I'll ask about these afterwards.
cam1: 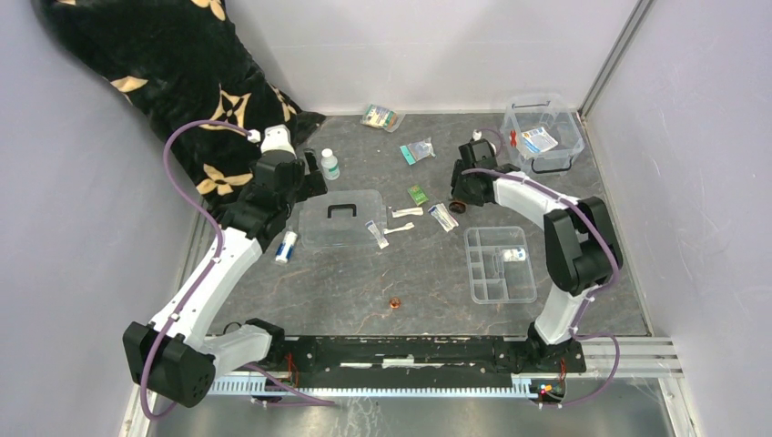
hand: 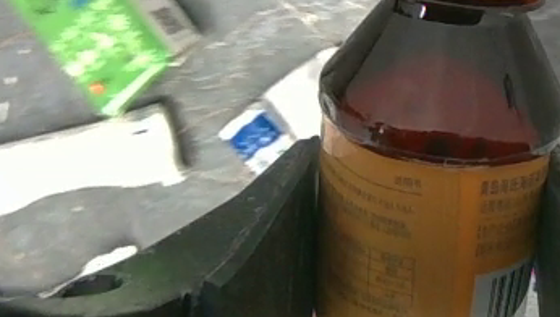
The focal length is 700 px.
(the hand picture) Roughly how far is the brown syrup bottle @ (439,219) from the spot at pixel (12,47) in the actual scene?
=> 6.9 inches
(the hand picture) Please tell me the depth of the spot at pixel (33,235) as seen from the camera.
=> 10.7 inches
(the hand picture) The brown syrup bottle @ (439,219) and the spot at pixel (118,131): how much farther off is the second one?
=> 4.6 inches
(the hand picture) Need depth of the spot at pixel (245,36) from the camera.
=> 8.1 inches
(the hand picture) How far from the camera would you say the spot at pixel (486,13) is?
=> 4.1 inches
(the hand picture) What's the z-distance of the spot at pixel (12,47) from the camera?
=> 9.5 inches
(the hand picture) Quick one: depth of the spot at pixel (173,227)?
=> 9.7 inches
